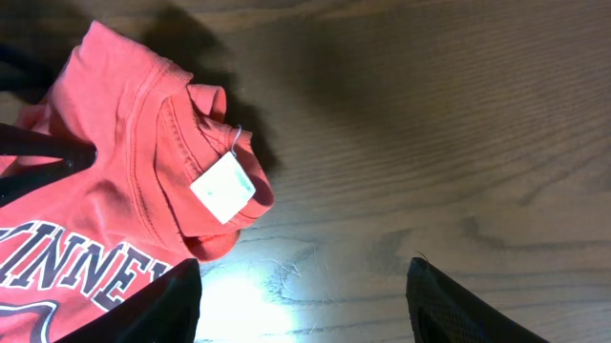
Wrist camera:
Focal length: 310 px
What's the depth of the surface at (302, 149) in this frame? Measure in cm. 25.0
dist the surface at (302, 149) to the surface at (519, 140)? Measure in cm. 18.5
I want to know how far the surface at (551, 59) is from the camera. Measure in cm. 26.0
